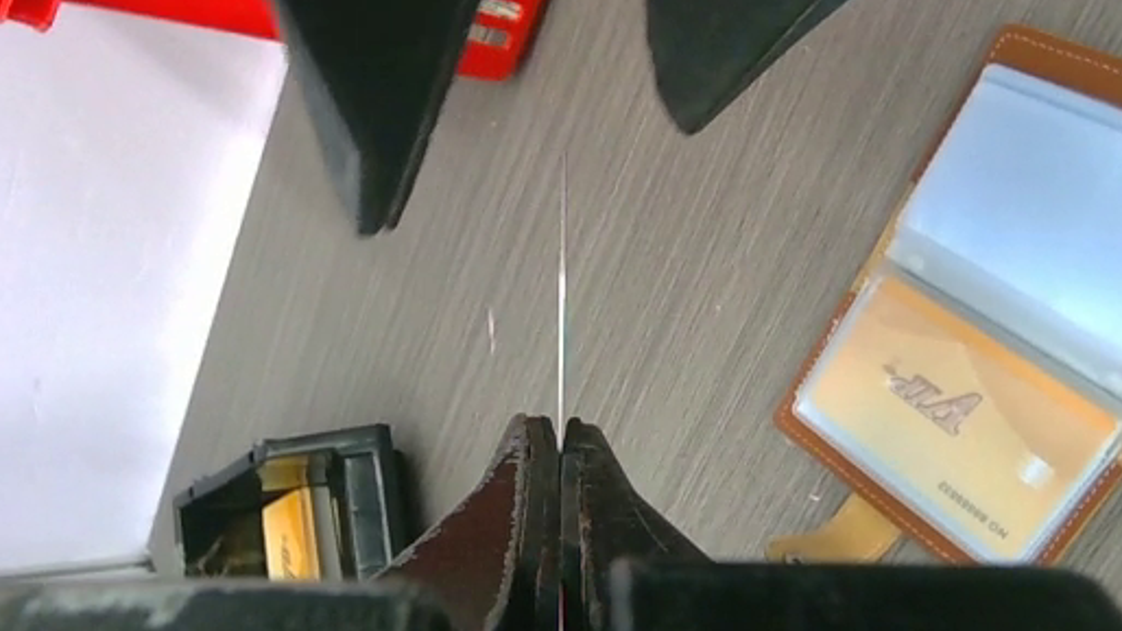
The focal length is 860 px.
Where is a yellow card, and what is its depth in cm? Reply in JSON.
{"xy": [965, 429], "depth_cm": 27.0}
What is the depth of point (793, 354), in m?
0.325
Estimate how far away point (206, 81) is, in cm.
64.7
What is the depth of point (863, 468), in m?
0.294
